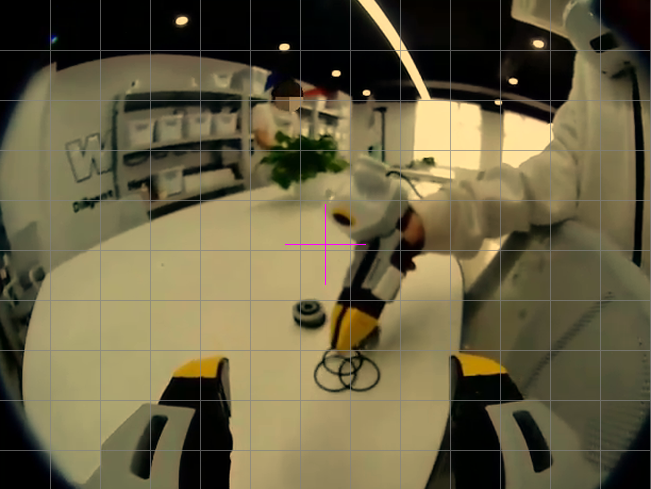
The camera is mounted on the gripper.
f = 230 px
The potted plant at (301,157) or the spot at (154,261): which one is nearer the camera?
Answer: the spot at (154,261)
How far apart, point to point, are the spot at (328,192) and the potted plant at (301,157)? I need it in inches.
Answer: 13.3 inches
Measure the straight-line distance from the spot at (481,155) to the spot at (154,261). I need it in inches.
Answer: 214.3 inches
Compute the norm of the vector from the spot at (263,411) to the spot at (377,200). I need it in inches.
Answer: 9.0 inches
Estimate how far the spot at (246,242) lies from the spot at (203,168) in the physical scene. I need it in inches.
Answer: 100.3 inches
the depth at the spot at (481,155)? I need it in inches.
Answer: 149.3 inches
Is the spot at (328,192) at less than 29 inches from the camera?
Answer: no
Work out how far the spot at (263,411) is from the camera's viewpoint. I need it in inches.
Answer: 6.3 inches
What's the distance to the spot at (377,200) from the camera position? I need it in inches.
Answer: 8.4 inches
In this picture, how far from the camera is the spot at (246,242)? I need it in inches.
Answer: 21.5 inches
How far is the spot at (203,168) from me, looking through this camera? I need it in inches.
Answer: 97.5 inches
